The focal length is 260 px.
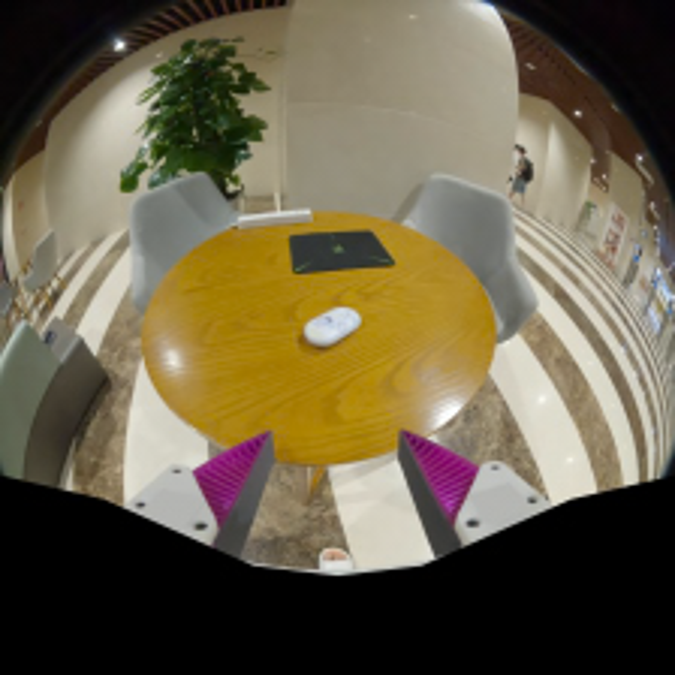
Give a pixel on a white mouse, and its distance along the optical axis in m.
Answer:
(332,326), 0.434 m

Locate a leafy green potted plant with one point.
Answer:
(197, 113)

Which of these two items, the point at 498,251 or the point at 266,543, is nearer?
the point at 266,543

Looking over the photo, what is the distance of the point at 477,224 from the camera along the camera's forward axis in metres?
1.101

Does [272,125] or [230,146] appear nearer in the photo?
[230,146]

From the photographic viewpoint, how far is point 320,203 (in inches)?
48.18

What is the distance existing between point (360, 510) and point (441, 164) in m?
1.756

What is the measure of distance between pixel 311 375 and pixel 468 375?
258 millimetres

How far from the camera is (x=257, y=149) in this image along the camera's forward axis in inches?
114.27

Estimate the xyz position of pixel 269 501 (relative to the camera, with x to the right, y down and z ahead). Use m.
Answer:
(-0.286, 0.691, 0.919)

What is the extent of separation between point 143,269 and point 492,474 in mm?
1200

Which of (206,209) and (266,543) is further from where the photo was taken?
(206,209)

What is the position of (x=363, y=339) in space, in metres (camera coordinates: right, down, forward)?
(0.043, 0.004, 0.448)

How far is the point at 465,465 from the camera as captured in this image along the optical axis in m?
0.107

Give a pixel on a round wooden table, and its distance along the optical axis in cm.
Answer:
[302,378], 39.1 cm

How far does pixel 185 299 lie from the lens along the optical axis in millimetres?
509

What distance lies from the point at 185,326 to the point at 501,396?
5.496 feet

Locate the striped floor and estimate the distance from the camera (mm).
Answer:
(558,378), 1465 mm

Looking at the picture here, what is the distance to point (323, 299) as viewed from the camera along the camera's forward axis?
0.516 metres

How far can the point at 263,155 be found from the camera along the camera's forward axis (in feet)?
9.802

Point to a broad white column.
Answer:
(393, 97)

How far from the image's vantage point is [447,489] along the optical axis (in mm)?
91
